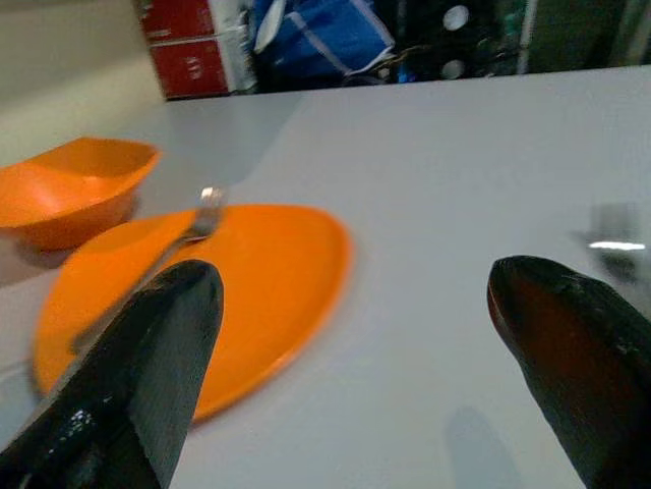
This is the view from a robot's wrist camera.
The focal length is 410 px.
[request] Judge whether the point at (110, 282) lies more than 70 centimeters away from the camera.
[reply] No
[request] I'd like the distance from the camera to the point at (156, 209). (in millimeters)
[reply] 396 millimeters
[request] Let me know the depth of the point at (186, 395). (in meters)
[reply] 0.080 meters
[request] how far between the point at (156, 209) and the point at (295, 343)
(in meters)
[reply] 0.238 meters
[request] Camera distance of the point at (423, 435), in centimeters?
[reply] 18.1 centimeters
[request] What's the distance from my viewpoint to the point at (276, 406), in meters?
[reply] 0.200 meters
